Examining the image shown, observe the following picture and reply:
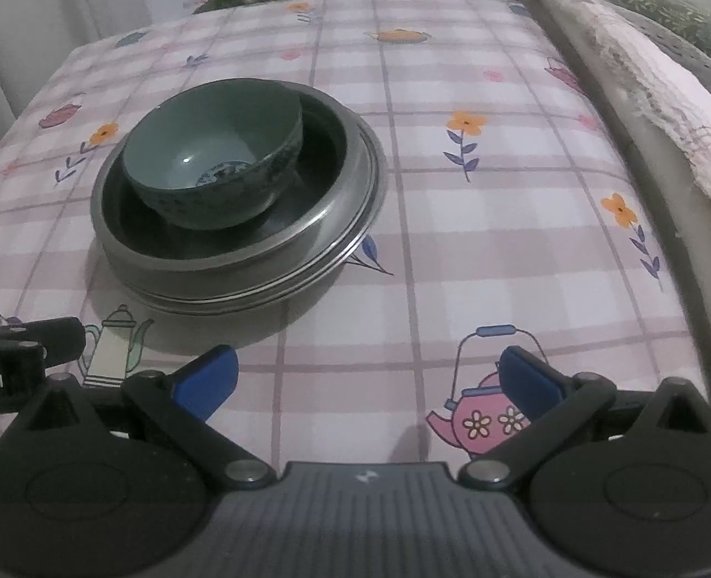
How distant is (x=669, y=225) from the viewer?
0.876ft

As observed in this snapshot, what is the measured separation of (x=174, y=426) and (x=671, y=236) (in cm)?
35.5

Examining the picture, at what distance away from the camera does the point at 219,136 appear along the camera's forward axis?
0.270 m

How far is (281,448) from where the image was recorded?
0.194 m

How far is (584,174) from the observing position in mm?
286

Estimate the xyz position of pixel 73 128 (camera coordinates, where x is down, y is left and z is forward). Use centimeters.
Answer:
(-17.9, 33.4, 37.2)

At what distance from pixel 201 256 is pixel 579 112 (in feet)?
1.202

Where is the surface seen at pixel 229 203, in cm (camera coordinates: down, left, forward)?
(-4.5, 6.7, 20.9)

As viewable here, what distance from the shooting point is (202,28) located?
0.493 metres

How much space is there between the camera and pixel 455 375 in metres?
0.210

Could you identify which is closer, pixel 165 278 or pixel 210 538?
pixel 210 538

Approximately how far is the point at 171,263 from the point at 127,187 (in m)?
0.096

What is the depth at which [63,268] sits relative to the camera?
0.262m

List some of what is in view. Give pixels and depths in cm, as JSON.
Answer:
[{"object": "dark green bowl", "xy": [215, 160], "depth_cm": 27.2}, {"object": "pink checked cloth", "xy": [499, 226], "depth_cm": 26.2}]

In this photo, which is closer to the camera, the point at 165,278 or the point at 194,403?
the point at 194,403

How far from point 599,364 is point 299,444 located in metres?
0.172

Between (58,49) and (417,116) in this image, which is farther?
(58,49)

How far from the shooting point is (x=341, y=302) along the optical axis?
23.8 centimetres
